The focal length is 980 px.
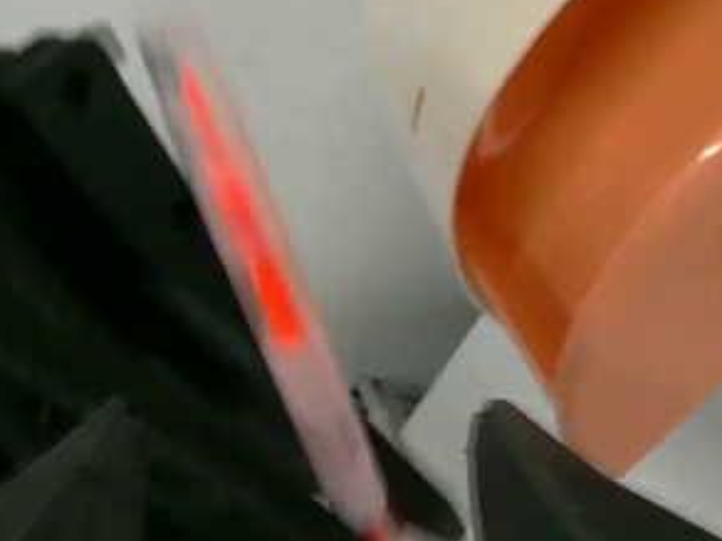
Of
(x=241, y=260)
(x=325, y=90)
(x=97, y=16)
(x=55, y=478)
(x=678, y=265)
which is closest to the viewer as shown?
(x=55, y=478)

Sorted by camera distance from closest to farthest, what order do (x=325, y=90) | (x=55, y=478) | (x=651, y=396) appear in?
(x=55, y=478) < (x=651, y=396) < (x=325, y=90)

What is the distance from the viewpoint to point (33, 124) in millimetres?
183

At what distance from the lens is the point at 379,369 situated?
86.2cm

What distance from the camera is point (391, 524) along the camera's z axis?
0.178m

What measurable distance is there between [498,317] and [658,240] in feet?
0.419

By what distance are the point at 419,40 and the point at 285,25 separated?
26.0 cm

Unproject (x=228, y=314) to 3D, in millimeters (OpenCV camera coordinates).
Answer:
(-25, 9, 186)

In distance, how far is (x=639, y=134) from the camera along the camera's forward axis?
37.8 centimetres

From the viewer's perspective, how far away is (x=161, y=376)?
0.180 metres

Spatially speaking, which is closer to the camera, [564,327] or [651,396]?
[651,396]

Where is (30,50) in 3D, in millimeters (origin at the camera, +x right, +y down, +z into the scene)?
(-66, -44, 191)

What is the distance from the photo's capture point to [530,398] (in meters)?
0.663

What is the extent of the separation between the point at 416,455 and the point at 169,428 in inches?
23.05

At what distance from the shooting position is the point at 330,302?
807mm

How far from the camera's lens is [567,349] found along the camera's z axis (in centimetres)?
31.8

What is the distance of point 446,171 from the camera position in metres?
0.392

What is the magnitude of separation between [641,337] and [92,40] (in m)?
0.200

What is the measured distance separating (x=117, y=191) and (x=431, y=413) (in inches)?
22.88

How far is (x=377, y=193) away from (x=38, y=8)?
287mm

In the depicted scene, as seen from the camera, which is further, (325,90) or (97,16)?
(325,90)

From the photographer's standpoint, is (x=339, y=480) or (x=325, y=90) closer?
(x=339, y=480)

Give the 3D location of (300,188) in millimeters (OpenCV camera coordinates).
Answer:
(-47, -62, 742)
